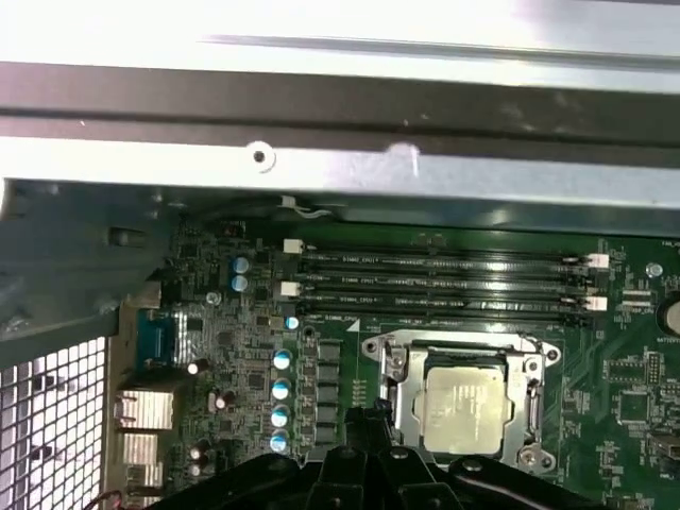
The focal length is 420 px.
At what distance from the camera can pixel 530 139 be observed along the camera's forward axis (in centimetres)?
6.8

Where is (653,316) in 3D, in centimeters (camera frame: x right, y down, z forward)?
(16.6, 2.9, 21.9)

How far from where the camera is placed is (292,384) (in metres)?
0.217

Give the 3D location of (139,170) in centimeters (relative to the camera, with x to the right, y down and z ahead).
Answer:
(-3.2, -1.4, 6.7)

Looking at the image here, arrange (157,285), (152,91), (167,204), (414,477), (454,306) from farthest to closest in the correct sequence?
(454,306), (157,285), (167,204), (414,477), (152,91)

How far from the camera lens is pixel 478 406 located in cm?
21.0

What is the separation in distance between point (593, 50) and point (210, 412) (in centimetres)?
28.2

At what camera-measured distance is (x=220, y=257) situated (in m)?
0.217

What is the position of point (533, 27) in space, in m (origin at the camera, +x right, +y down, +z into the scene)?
(0.106, -0.128, 0.227)

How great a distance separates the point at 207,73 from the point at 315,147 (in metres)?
0.021

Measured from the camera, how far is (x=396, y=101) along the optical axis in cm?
6.6

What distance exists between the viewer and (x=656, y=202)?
2.68 inches

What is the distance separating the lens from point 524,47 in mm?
228

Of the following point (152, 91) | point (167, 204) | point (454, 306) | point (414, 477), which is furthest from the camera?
point (454, 306)

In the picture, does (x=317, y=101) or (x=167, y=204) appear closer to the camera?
(x=317, y=101)

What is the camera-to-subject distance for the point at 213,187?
68mm

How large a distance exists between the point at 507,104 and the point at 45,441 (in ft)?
0.558

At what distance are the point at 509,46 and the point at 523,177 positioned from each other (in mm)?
201

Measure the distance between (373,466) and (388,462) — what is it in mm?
11

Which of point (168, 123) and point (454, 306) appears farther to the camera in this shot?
point (454, 306)

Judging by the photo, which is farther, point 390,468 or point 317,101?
point 390,468

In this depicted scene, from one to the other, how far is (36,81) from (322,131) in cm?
4.6

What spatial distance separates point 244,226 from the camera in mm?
217
